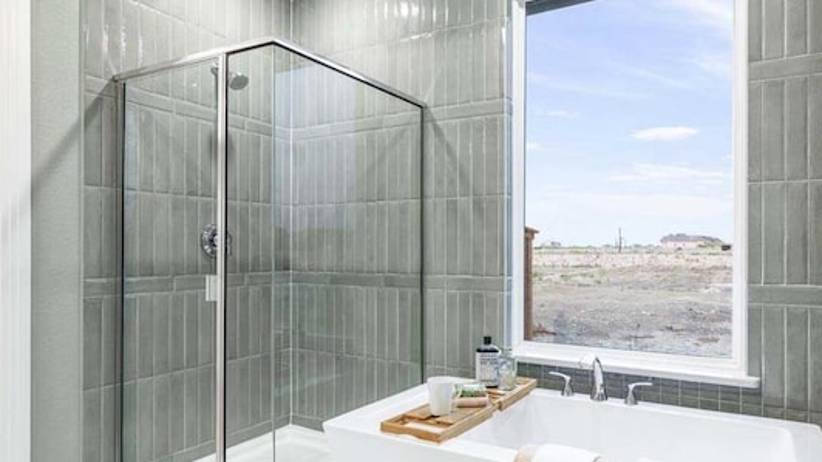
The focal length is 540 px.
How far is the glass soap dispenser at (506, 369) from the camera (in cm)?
225.0
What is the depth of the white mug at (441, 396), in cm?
186.9
